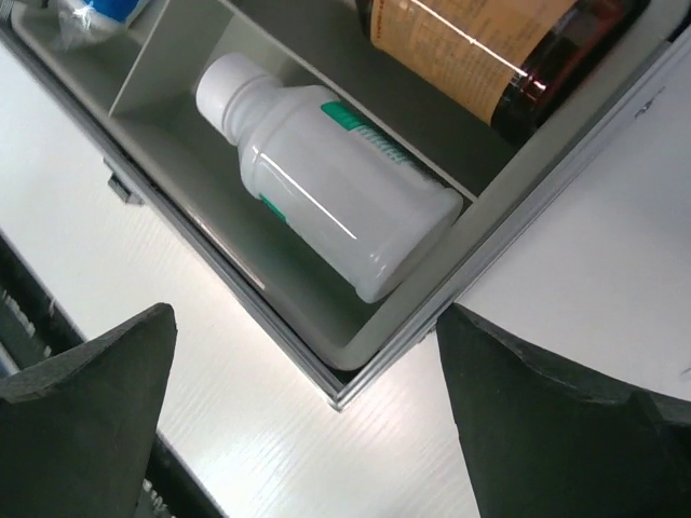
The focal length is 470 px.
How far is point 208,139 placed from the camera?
216 millimetres

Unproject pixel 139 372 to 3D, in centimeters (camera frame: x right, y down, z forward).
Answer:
(-5.2, 2.9, 11.2)

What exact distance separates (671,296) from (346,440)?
7.23 inches

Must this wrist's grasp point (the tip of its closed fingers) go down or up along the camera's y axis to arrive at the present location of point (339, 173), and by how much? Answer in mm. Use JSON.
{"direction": "up", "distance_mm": 43}

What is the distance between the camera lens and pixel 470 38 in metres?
0.127

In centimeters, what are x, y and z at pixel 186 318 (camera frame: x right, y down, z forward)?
(-11.4, 4.3, 32.2)

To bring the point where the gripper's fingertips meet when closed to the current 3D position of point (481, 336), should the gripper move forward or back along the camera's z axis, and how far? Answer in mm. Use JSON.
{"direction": "back", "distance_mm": 34}

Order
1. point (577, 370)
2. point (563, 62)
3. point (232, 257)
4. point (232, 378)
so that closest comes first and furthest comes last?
point (577, 370) → point (563, 62) → point (232, 257) → point (232, 378)

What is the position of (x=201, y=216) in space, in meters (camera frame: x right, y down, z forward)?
(-0.055, -0.016, 0.172)

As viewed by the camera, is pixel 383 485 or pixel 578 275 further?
pixel 383 485

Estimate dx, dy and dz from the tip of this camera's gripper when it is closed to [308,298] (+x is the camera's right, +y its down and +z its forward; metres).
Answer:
(-0.001, -0.003, 0.019)

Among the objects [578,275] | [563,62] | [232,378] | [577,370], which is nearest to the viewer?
[577,370]

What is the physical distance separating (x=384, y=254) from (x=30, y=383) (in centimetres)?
9.1

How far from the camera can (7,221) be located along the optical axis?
0.397 m

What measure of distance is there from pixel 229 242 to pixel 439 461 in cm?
17.8

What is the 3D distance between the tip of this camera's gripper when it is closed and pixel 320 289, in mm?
27

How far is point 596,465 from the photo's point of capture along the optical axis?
0.231ft

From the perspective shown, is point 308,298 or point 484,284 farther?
point 484,284

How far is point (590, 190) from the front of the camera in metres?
0.225

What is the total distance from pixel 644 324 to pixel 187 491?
31.2cm

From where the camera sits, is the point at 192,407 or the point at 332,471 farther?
the point at 192,407

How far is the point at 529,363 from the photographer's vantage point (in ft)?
0.318

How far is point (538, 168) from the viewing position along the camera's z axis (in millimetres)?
127

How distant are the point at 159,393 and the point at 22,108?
0.377 metres

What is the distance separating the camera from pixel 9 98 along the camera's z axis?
38.4 centimetres

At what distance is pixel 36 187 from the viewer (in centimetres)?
37.8

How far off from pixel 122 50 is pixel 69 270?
216mm
